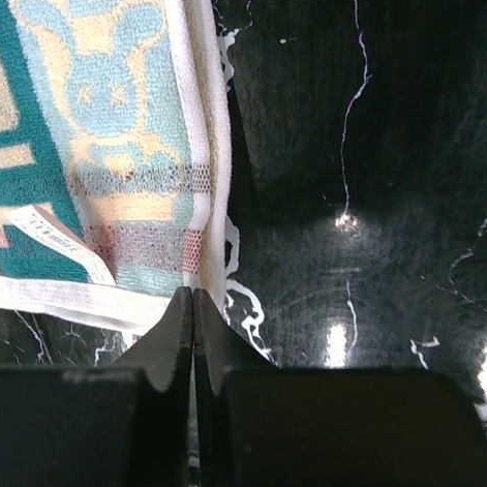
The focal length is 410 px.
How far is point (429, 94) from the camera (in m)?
0.123
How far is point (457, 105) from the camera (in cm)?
12.2
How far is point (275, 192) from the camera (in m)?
0.155
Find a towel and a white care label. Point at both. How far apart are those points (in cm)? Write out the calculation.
Towel: pixel (47, 129), depth ≈ 16.4 cm
White care label: pixel (31, 219), depth ≈ 18.5 cm
Offset in the image plane ≈ 3.8 cm
Depth offset = 18.5 - 16.4 = 2.1 cm
Distance = √(offset in the image plane² + depth offset²) = √(3.8² + 2.1²) = 4.3 cm
